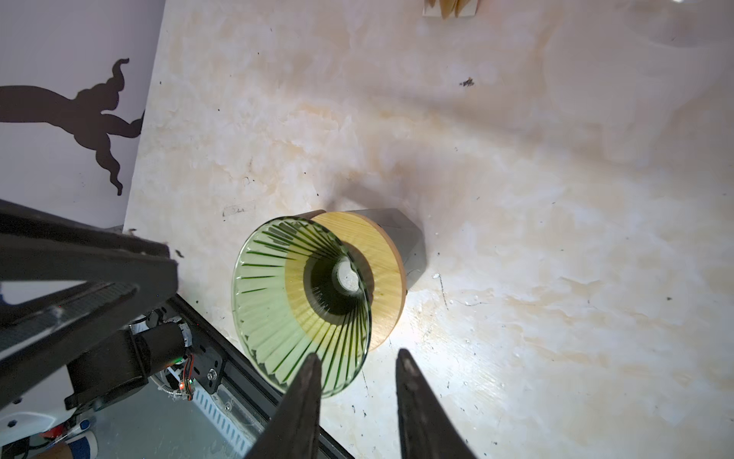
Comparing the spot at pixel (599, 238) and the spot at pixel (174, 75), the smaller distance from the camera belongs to the spot at pixel (599, 238).
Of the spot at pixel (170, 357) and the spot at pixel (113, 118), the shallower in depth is the spot at pixel (170, 357).
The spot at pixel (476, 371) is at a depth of 25.1 cm.
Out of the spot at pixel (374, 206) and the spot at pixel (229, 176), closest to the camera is the spot at pixel (374, 206).
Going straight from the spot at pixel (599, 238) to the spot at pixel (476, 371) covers 15.4 cm.
